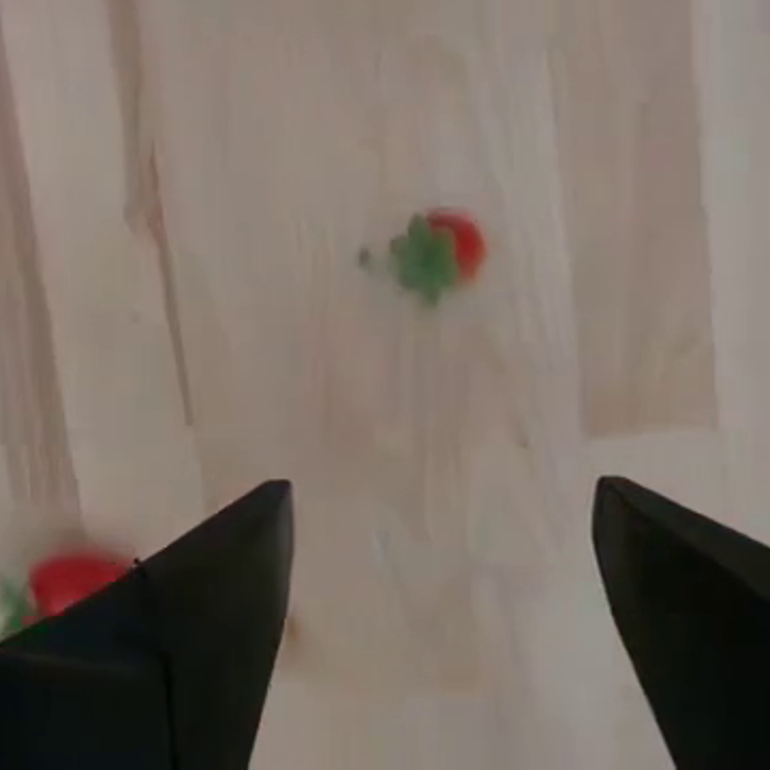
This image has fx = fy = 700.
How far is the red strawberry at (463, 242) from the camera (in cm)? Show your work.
True size ≈ 2.5 cm
Opposite edges: (445, 210), (478, 269)
Apparent size = √((478 − 445)² + (269 − 210)²) = 68 px
Depth = focal length × true size / apparent size = 700 × 2.5 / 68 = 25.7 cm
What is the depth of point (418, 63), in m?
0.244
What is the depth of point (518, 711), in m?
0.266
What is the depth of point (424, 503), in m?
0.261
